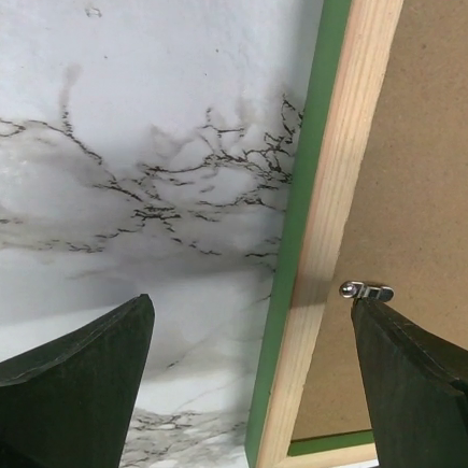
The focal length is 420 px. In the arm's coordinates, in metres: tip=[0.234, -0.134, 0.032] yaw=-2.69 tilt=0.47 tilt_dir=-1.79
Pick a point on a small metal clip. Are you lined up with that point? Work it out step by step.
Small metal clip: pixel (351, 288)
Spot straight below the gripper: (242, 278)
Error right in the picture ≈ 0.044 m
Error up in the picture ≈ -0.009 m
Picture right, in the arm's axes = (cos(yaw), sin(yaw)) = (cos(-2.69), sin(-2.69)) = (-0.900, -0.436)
Picture up, in the arm's axes = (-sin(yaw), cos(yaw)) = (0.436, -0.900)
Move = error right * picture right + error up * picture up = 0.044 * (-0.900, -0.436) + (-0.009) * (0.436, -0.900) = (-0.044, -0.011) m
Goal = tip + move = (0.234, -0.134) + (-0.044, -0.011) = (0.190, -0.145) m
Length of the move = sqrt((-0.044)^2 + (-0.011)^2) = 0.045 m
Lined up (within 0.02 m)? 0.045 >= 0.02, so no
